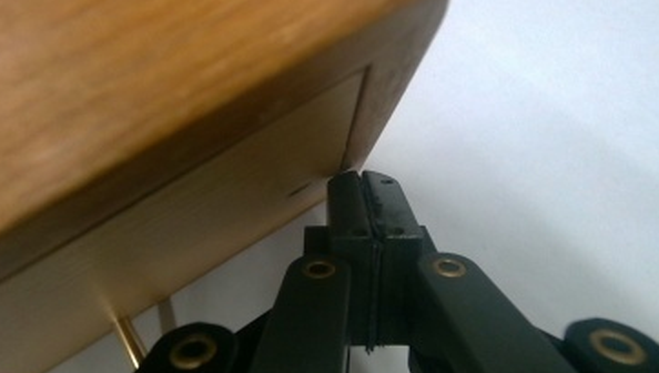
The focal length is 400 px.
Question: How far into the scene is the thin brass stand leg at (128,333), counting from the camera?
Options: 48 mm | 137 mm | 81 mm
Answer: 137 mm

Question: Distance of pixel (372,359) from camera < 200 mm?
Options: No | Yes
Answer: Yes

Question: How far does pixel (527,42) lie from the point of view of this shot?
Options: 319 mm | 166 mm
Answer: 166 mm

Question: Camera-to-pixel (359,272) range?
Options: 355 mm | 75 mm | 163 mm
Answer: 75 mm

